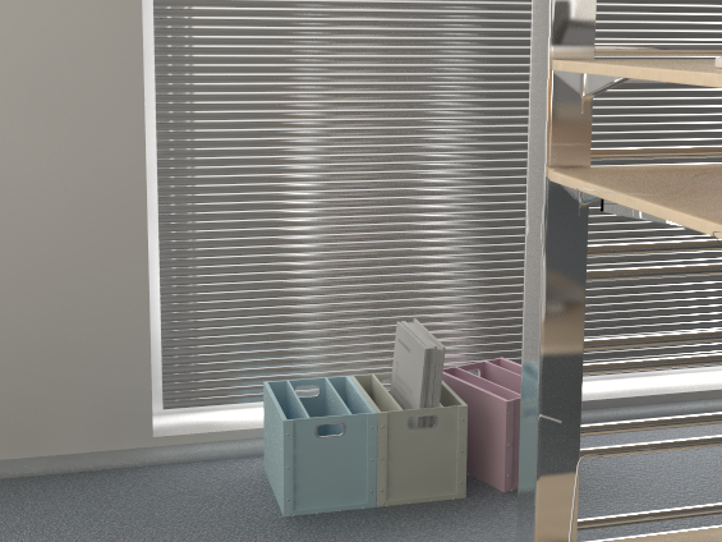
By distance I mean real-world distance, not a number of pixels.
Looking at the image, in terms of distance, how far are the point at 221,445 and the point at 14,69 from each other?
0.91m

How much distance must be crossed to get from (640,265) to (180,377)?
1133 millimetres

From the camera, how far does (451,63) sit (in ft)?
8.32

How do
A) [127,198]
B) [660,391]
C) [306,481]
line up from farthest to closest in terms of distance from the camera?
[660,391]
[127,198]
[306,481]

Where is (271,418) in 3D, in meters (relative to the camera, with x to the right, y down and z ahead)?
(-0.18, 0.30, 2.31)

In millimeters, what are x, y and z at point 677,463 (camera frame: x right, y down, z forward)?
(689, 417, 2474)

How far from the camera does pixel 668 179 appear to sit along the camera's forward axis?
152 cm

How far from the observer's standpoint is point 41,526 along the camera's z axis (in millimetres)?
2178

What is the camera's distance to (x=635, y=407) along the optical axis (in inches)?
108

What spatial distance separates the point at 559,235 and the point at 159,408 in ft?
4.15

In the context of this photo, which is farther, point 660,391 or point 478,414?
point 660,391

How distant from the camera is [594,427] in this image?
1.79 metres

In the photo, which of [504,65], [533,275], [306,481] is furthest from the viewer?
[504,65]

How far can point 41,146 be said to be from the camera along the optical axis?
230 cm

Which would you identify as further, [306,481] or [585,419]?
[585,419]

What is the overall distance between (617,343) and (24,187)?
1243mm

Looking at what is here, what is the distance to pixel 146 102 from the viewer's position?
97.2 inches

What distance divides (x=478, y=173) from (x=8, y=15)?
1075 mm

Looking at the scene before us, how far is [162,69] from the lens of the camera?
7.85ft

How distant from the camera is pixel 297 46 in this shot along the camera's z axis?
2.45 meters

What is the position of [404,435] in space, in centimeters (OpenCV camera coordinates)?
(9, 32, 224)

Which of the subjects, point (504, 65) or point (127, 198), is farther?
point (504, 65)

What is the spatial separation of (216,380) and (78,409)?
308 mm
